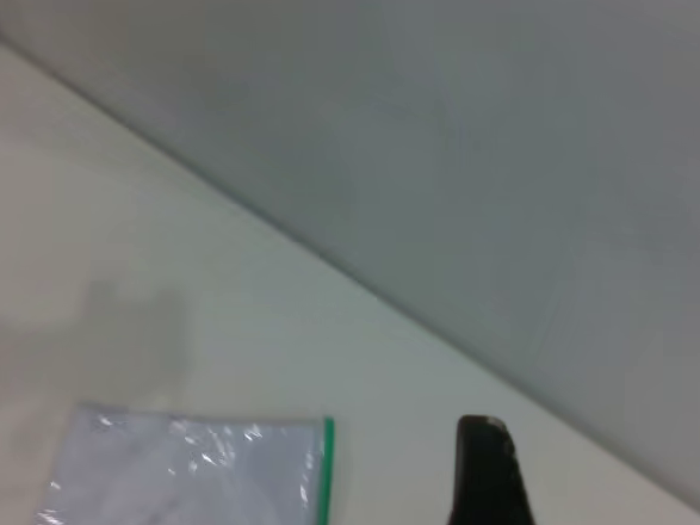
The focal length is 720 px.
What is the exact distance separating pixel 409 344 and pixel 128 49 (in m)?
0.41

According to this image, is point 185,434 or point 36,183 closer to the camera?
point 185,434

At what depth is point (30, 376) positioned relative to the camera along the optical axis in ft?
2.15

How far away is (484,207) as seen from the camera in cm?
55.6

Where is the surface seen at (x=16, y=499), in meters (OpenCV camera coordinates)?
(-0.269, 0.191, 0.588)

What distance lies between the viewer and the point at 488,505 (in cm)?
9.5

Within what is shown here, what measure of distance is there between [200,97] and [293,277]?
0.20 metres

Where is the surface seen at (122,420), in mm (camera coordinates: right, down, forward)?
(-200, 139, 639)

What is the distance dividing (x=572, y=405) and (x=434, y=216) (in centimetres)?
22.5

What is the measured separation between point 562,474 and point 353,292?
10.53 inches

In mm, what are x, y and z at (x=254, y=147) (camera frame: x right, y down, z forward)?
(-94, -113, 713)

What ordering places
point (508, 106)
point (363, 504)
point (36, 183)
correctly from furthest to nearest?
point (36, 183), point (363, 504), point (508, 106)

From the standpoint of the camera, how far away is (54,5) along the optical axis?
2.538ft

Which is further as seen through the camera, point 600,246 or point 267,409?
point 267,409

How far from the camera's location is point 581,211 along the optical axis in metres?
0.50

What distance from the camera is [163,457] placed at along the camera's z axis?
623 mm

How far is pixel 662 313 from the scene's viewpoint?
0.52 m

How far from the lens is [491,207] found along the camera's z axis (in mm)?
551

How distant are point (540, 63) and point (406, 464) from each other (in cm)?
37.3

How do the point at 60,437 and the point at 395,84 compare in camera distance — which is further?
the point at 60,437

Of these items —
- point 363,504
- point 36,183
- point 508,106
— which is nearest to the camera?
point 508,106

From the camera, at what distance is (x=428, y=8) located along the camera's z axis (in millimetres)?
462

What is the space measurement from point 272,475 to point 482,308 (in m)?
0.23
